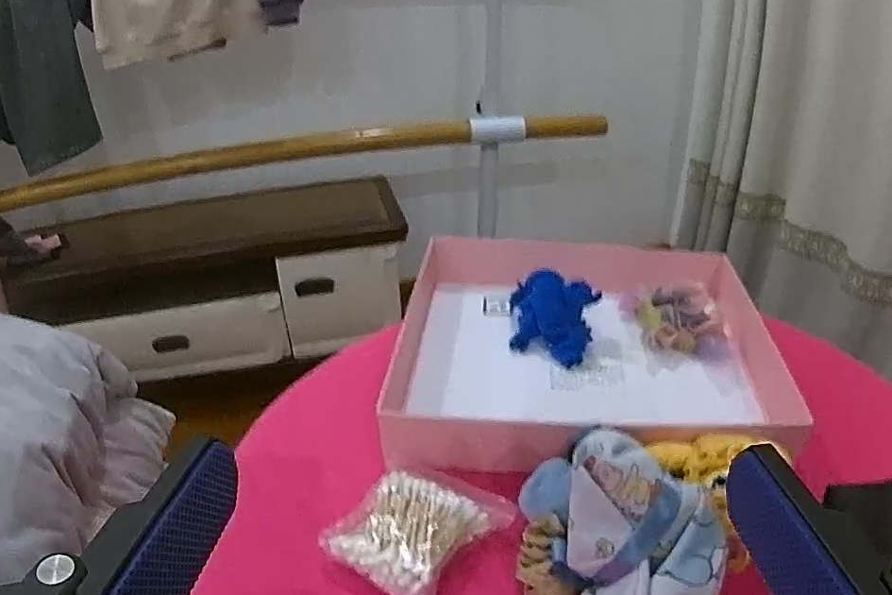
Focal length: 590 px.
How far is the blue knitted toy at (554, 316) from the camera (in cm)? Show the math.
Physical size ≈ 8.4 cm
Endpoints: (509, 302), (589, 328)
Size in pixels = √((589 - 509)² + (328 - 302)²) = 84 px
Depth = focal length × physical size / size in pixels = 590 × 8.4 / 84 = 59.0 cm
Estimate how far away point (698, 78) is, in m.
1.631
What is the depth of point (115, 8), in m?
1.010
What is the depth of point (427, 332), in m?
0.567
